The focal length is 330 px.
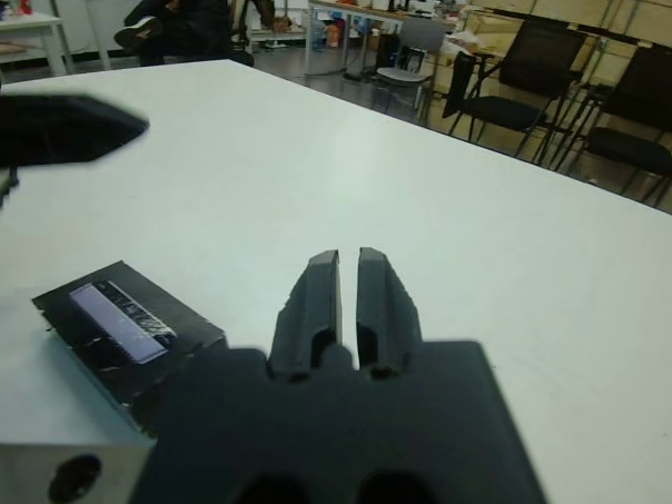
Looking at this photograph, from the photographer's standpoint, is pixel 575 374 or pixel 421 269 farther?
pixel 421 269

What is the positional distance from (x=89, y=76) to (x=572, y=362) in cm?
88.3

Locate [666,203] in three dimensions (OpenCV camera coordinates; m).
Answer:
(1.978, -0.296, 1.886)

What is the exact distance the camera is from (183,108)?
558 millimetres

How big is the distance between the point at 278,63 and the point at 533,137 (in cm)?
283.6

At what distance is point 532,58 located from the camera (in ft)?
6.588

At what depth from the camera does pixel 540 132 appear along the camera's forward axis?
2034 mm

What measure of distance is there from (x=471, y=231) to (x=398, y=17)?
10.870 feet

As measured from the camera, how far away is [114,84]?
631 millimetres

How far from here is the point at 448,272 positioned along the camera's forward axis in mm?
292

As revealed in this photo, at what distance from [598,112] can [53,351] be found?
2448 mm

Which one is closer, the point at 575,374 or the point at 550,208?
the point at 575,374

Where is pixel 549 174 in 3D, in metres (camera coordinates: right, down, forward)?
(0.320, -0.117, 0.491)

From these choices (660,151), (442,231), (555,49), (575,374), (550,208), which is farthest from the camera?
(555,49)

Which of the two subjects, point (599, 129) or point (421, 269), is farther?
point (599, 129)

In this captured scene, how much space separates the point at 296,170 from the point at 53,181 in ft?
0.831

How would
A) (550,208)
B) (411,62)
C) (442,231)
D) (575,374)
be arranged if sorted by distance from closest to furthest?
(575,374) < (442,231) < (550,208) < (411,62)

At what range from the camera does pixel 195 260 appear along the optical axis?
274 millimetres

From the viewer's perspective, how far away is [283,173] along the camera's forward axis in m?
0.416

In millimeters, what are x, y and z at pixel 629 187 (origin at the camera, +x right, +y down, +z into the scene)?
(1719, -380, 1880)

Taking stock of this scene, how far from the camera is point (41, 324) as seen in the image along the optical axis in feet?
0.698

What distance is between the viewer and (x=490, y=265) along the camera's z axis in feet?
1.001

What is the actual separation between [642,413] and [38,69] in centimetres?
409.4
